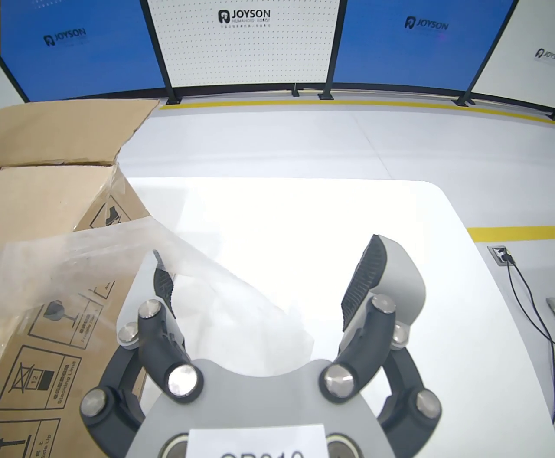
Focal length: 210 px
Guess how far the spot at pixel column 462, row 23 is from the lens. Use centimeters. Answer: 148.6 centimeters
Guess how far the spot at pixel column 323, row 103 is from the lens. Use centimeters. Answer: 194.5 centimeters
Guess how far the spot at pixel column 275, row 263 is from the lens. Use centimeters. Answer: 30.0 centimeters
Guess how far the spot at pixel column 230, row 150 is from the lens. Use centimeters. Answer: 150.7 centimeters
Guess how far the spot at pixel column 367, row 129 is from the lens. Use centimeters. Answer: 168.9 centimeters
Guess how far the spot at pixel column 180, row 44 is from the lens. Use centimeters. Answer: 165.4 centimeters
